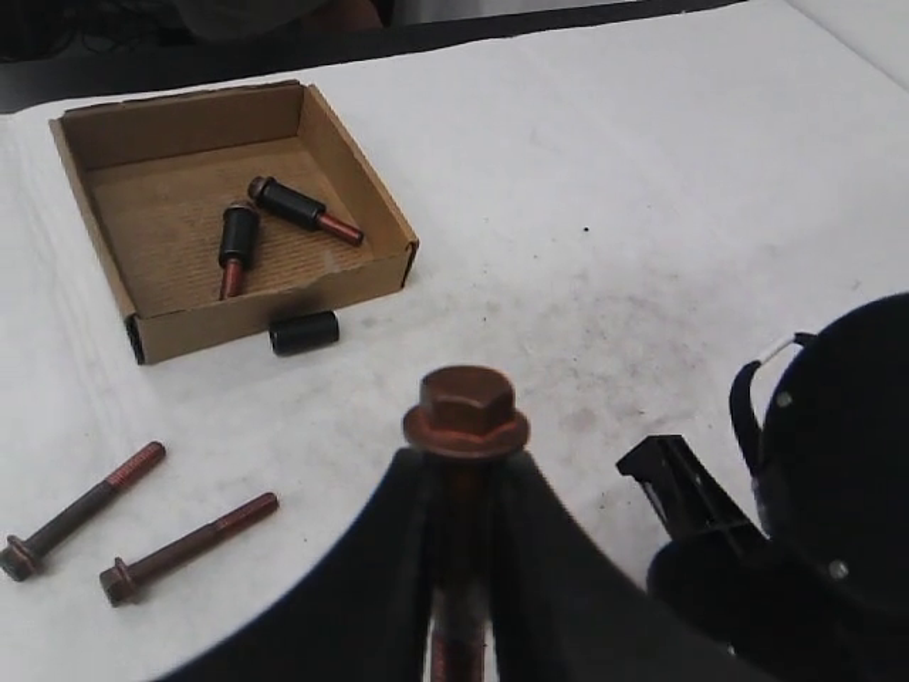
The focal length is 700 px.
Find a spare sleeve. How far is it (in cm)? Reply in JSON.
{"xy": [306, 334], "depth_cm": 36.6}
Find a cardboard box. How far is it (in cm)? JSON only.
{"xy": [215, 321], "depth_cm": 34.7}
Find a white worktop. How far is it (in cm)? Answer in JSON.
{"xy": [639, 213], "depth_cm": 50.7}
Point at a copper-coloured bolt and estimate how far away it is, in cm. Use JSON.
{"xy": [467, 415], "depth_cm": 10.7}
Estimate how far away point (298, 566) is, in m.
0.30
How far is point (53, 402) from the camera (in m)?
0.33
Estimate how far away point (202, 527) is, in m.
0.30
